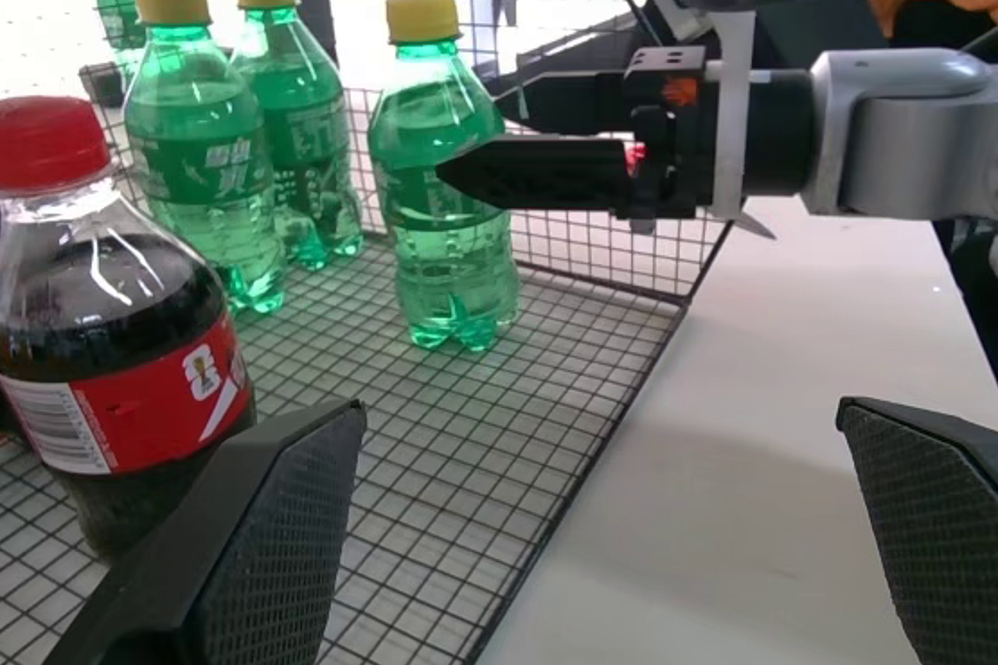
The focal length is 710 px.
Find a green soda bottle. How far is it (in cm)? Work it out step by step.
Location: (191, 115)
Edge pixels: (135, 159), (264, 136)
Size in the image = √((264 − 135)² + (159 − 136)²) = 131 px
Real size ≈ 6.1 cm
Distance from the camera = focal length × real size ÷ size in the image = 710 × 6.1 ÷ 131 = 33.1 cm
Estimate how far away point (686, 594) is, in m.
0.247
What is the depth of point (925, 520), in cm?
8.2
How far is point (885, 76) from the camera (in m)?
0.242
